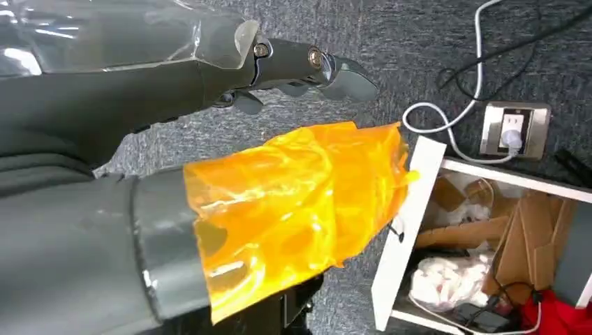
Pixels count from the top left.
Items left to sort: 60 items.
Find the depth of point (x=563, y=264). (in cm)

Roughly 62.1 centimetres

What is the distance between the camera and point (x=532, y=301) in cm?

Roughly 63.4 centimetres

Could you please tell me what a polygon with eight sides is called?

An octagon

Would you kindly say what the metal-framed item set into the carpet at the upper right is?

A floor electrical outlet

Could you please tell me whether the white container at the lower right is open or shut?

The white container is open, with its contents showing.

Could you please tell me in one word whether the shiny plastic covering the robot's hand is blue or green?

Orange

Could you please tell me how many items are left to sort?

There are 60 items left to sort.

